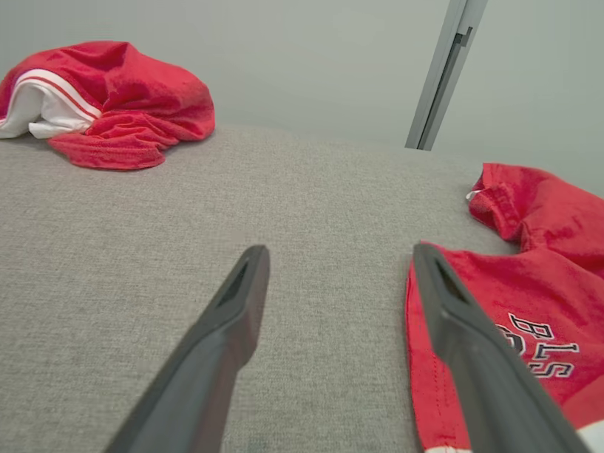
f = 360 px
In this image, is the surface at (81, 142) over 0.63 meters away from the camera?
no
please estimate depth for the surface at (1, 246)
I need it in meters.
0.235 meters
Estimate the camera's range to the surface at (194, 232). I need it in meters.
0.259 meters
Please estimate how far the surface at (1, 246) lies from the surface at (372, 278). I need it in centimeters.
22.8 centimeters
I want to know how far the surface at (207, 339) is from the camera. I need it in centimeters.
7.4 centimeters
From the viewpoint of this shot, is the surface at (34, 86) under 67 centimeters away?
yes
